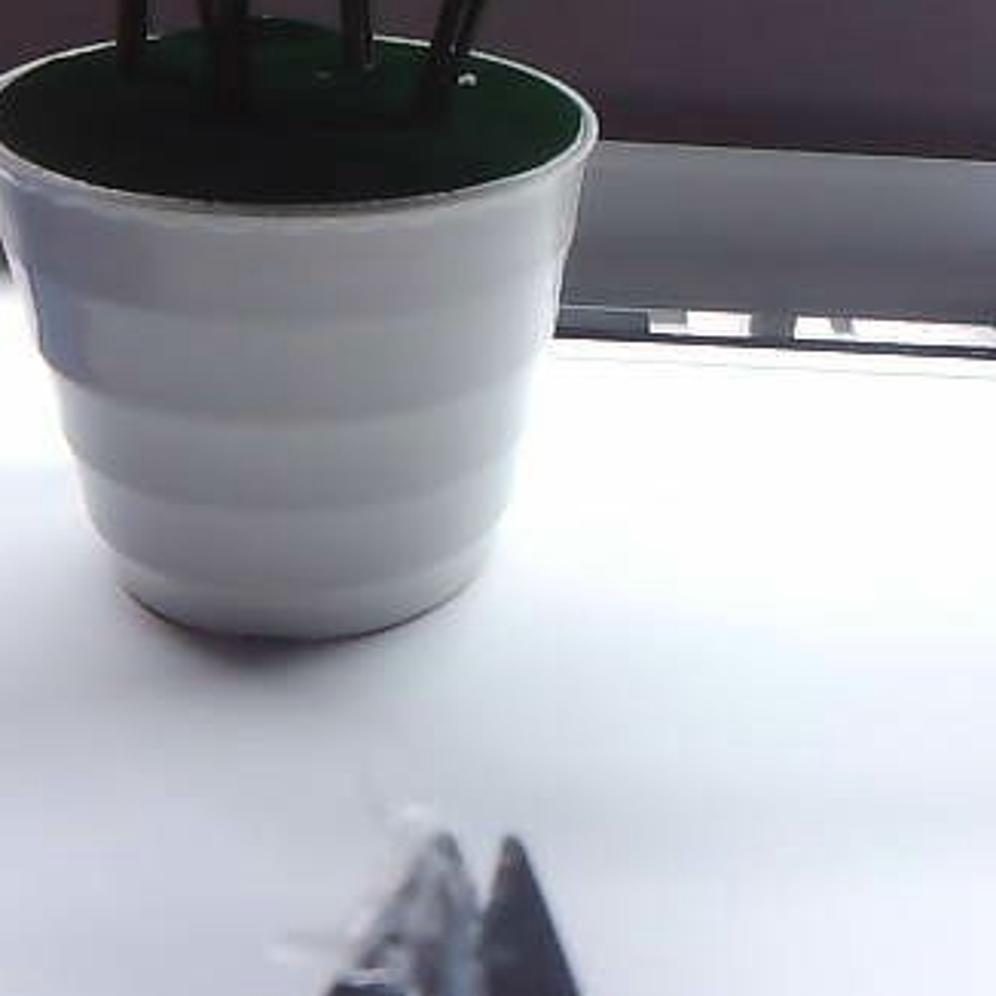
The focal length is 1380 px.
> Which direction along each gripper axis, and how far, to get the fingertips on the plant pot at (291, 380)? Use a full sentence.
The gripper should go 6.7 centimetres left, 8.8 centimetres down and 21.5 centimetres forward.
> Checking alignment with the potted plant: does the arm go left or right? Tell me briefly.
Measured against the claw, the potted plant lies left.
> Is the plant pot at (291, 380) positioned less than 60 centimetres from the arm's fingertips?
yes
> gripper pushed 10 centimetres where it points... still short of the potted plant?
yes
